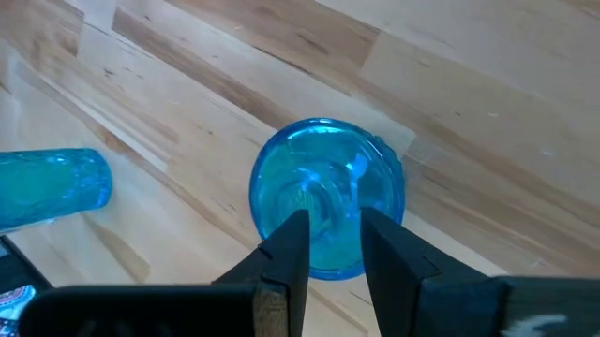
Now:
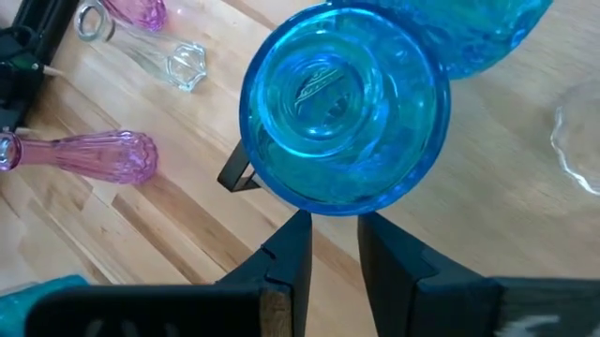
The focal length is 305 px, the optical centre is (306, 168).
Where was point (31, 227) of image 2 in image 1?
[25, 101]
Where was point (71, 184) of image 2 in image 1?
[58, 22]
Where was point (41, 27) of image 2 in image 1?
out of view
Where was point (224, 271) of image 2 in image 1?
[299, 72]
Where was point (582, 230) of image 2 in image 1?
out of view
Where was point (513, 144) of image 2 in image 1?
out of view
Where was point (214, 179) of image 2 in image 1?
out of view
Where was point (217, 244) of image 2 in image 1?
[280, 28]
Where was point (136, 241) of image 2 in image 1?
[153, 71]
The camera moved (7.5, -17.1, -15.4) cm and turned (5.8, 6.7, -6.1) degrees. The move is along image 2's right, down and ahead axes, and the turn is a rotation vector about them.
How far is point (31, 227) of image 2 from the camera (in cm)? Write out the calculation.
Match in image 1: (25, 101)
Lens distortion: small
With the camera's turn undone = (25, 101) rotated by (-5.8, -6.7, 6.1) degrees = (-33, 92)
Parallax in y = 92 - 227 = -135 px
Pixels from centre = 92 - 168 = -76 px
Depth = (focal length * move down - pixels from centre * move ahead) / parallax = (305 * (-17.1) - (-76) * (-15.4)) / (-135) = (-5215.5 - 1170.4) / (-135) = -6385.9 / (-135) = 47.3 cm
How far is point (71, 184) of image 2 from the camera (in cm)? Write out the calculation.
Match in image 1: (58, 22)
Lens distortion: small
With the camera's turn undone = (58, 22) rotated by (-5.8, -6.7, 6.1) degrees = (24, 17)
Parallax in y = 17 - 184 = -167 px
Pixels from centre = 17 - 168 = -151 px
Depth = (focal length * move down - pixels from centre * move ahead) / parallax = (305 * (-17.1) - (-151) * (-15.4)) / (-167) = (-5215.5 - 2325.4) / (-167) = -7540.9 / (-167) = 45.2 cm
